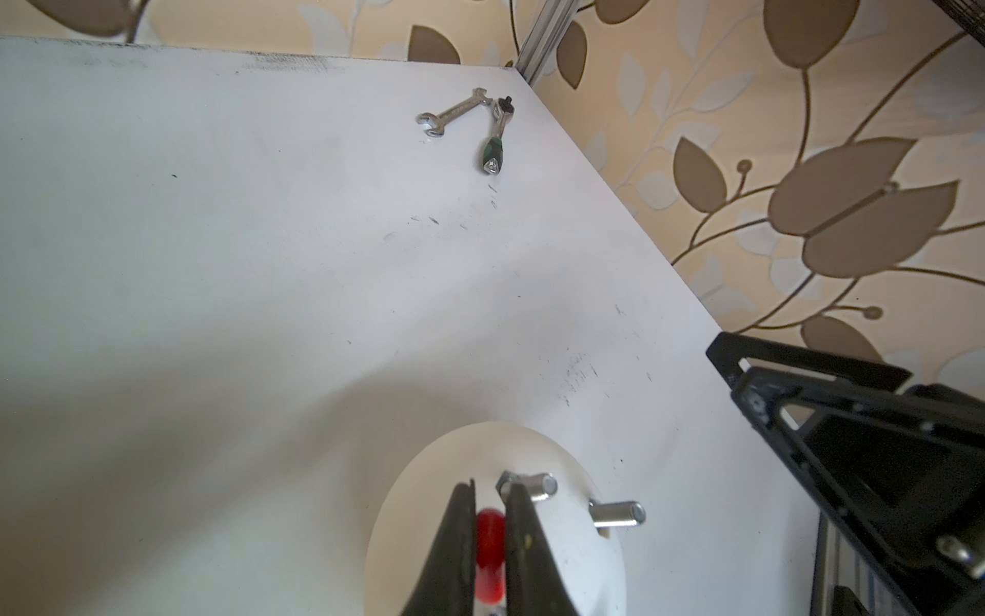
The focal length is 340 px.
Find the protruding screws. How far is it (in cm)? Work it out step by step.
Position in the image: (617, 515)
Endpoints: (590, 515), (645, 515)
Apparent span = 645 − 590 = 55 px
True span ≈ 2.1 cm
Depth = focal length × true span ÷ apparent span = 340 × 2.1 ÷ 55 = 13.0 cm
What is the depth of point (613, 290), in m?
0.410
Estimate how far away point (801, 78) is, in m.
0.402
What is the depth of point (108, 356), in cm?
18.1
